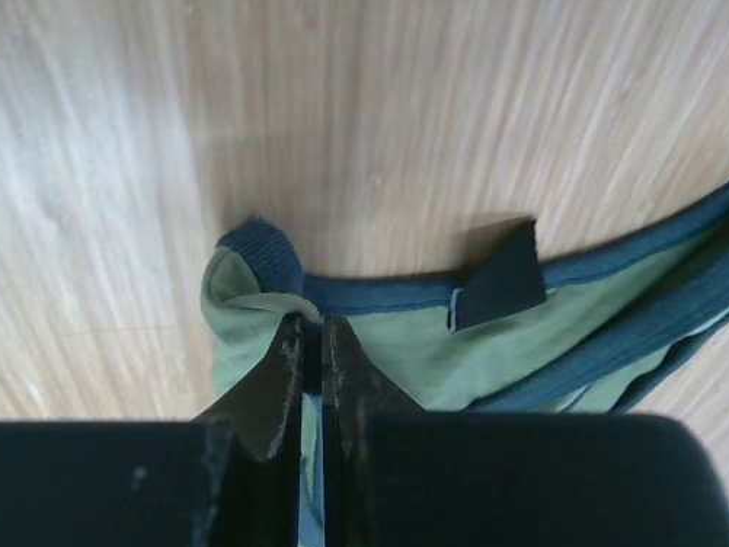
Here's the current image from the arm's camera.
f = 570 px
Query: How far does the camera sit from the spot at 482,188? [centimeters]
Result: 18.1cm or so.
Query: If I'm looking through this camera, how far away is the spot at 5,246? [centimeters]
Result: Looks like 15.0cm.
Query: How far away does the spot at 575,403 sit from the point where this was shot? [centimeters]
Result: Somewhere near 26.3cm.
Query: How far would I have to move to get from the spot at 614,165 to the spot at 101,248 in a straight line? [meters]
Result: About 0.162m.
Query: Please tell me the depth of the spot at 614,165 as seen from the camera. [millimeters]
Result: Close to 189mm.
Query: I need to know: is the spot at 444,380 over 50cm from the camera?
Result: No
